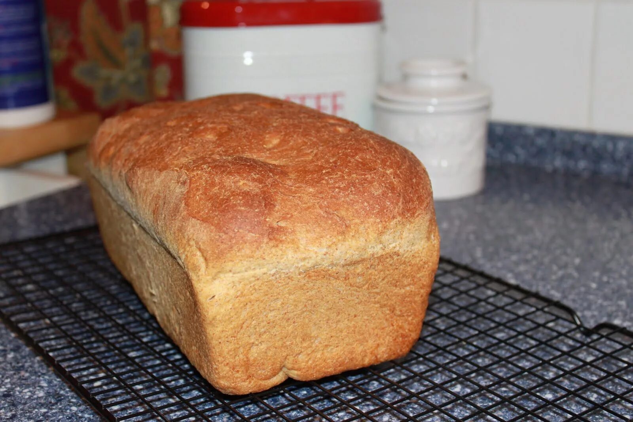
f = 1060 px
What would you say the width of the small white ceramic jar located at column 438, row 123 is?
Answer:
Approximately 7.9 centimeters
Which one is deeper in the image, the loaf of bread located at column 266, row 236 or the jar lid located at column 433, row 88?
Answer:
The jar lid
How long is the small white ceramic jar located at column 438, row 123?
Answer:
Approximately 11.4 centimeters
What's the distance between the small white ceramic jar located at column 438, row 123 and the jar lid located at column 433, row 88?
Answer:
Approximately 3.3 centimeters
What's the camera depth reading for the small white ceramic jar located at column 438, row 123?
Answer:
Approximately 80.2 centimeters
